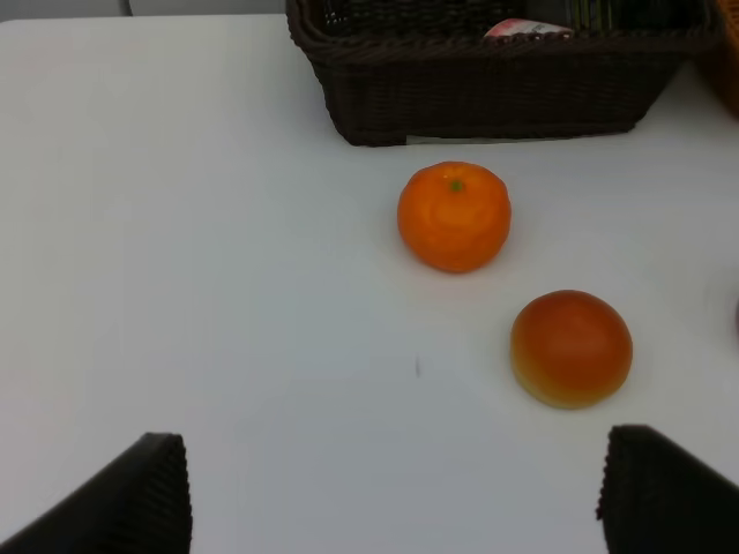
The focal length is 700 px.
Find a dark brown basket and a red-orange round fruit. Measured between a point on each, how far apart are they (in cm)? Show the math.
Dark brown basket: at (407, 68), depth ≈ 44.0 cm
Red-orange round fruit: at (455, 204), depth ≈ 41.4 cm
Offset in the image plane ≈ 9.2 cm
Depth offset = 44.0 - 41.4 = 2.6 cm
Distance = √(offset in the image plane² + depth offset²) = √(9.2² + 2.6²) = 9.6 cm
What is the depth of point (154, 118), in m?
0.514
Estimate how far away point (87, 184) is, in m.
0.473
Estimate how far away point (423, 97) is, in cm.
46.3
